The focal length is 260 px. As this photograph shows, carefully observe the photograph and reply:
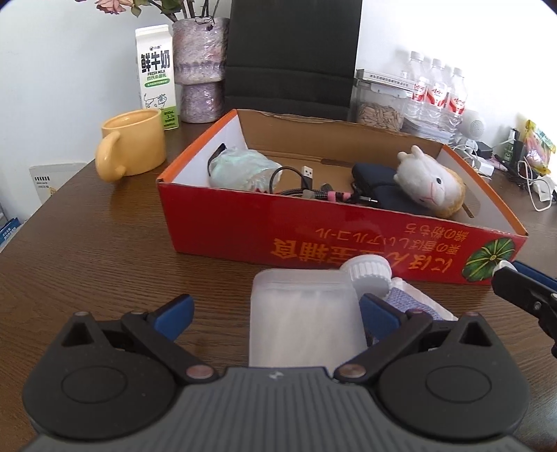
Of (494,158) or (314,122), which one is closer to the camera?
(314,122)

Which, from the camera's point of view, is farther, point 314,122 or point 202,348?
point 314,122

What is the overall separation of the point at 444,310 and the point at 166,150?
0.442 m

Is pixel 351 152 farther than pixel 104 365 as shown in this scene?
Yes

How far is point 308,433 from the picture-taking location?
3.9cm

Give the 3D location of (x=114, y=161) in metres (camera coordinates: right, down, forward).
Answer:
(-0.213, -0.093, 0.283)

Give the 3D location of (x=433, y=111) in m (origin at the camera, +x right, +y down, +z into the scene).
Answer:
(0.379, -0.292, 0.495)

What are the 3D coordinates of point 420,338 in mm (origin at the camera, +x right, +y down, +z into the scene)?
(51, 38, 76)

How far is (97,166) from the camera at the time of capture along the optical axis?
0.258m

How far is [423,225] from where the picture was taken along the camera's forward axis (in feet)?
0.540

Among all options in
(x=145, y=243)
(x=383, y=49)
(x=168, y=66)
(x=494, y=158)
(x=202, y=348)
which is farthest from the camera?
(x=494, y=158)

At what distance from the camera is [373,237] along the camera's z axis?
0.582 feet

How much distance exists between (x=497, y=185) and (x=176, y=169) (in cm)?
64.0

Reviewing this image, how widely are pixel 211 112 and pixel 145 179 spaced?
27.2cm

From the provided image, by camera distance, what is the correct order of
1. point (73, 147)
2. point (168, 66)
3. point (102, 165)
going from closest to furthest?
point (102, 165) → point (168, 66) → point (73, 147)

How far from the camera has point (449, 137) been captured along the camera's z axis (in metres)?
0.460

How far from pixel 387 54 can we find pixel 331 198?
0.482 meters

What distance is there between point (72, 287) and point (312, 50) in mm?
521

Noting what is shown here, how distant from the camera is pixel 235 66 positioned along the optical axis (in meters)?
0.438

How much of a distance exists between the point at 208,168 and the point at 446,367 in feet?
0.825

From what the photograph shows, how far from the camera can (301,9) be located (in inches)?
13.97

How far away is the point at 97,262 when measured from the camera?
200 mm

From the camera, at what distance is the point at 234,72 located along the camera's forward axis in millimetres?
446
